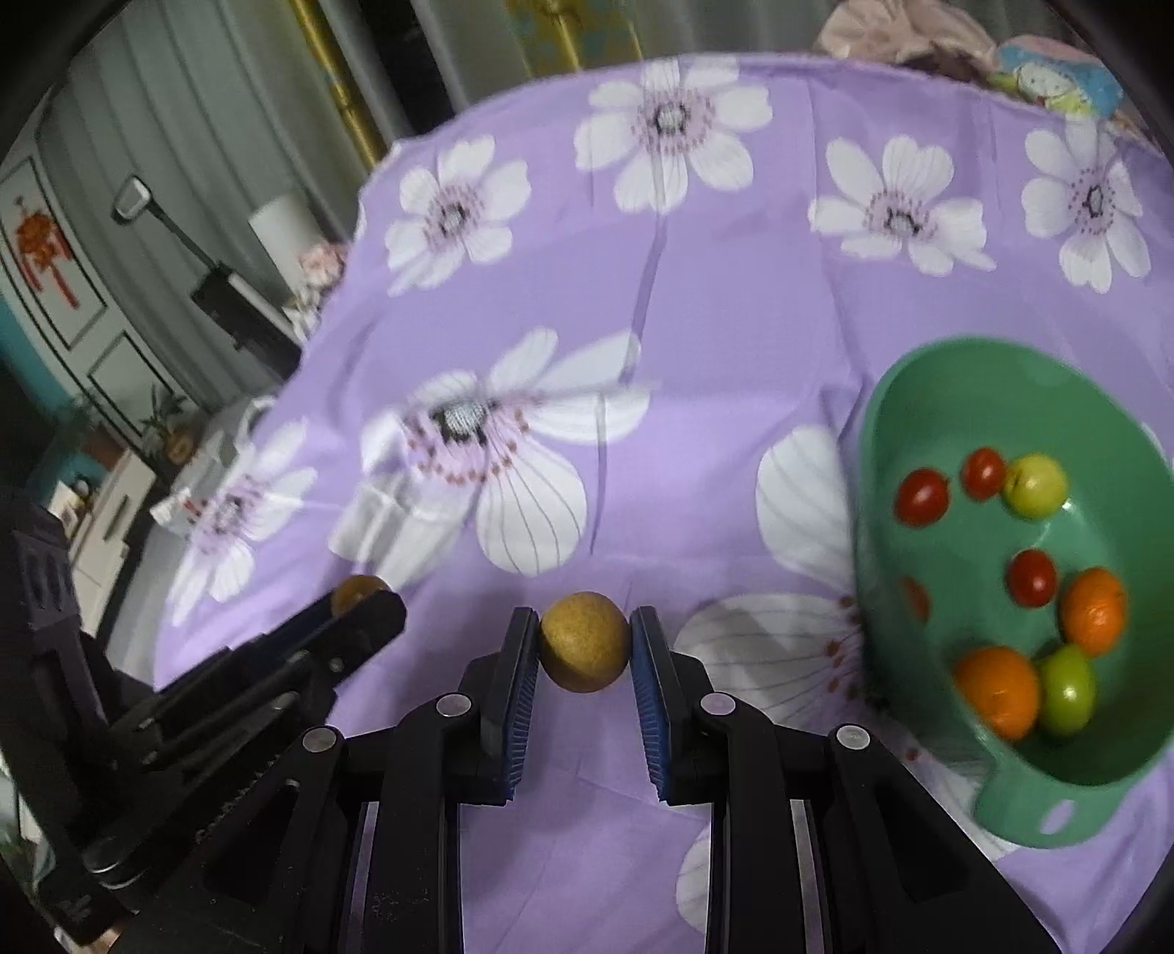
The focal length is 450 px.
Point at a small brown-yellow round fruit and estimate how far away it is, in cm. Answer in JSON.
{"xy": [585, 647], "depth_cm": 10.5}
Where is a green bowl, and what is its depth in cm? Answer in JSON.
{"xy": [955, 395], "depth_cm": 16.1}
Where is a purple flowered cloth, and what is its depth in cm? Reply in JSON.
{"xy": [613, 323], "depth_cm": 34.4}
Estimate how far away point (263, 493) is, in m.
0.36
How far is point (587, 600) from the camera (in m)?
0.11
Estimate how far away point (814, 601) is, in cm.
15.6
